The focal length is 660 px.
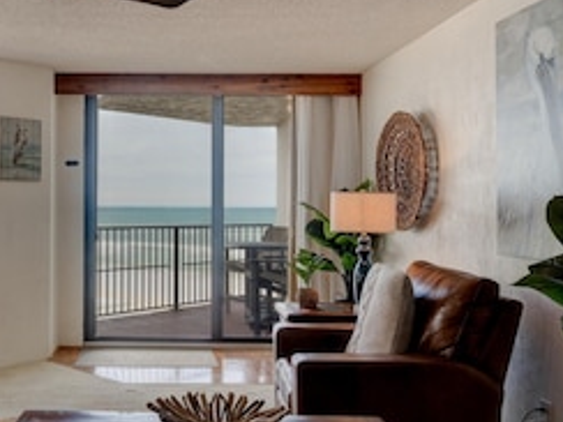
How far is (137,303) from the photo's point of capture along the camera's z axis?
6803 millimetres

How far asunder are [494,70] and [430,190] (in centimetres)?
97

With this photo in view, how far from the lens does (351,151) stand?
5849 millimetres

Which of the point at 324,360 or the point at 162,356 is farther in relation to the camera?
the point at 162,356

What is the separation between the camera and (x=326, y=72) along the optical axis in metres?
5.73

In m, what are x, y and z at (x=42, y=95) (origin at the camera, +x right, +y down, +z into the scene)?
(-1.96, -0.95, 5.10)

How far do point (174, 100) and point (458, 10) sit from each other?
276 cm

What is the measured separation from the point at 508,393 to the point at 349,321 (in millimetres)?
936

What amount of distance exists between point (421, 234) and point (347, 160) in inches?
53.6

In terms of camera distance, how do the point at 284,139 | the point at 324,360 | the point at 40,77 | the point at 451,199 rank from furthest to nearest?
the point at 284,139 > the point at 40,77 > the point at 451,199 > the point at 324,360

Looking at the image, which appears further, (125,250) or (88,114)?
(125,250)

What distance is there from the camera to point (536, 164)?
3.24 m

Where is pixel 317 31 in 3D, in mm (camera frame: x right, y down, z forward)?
(194, -1154, 4324)

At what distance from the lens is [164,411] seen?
204 cm

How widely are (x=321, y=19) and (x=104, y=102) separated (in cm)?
247

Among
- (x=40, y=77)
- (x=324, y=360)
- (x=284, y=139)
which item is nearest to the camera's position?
(x=324, y=360)

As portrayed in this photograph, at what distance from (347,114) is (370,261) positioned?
1.45 m

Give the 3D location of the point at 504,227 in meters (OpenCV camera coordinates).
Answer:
(1.04, 0.07, 3.51)

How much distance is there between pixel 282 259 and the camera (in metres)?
6.06

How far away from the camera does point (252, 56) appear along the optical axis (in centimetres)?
500

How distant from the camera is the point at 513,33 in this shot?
3382 mm

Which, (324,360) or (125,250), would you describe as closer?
(324,360)

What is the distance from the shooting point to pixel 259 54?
492 cm
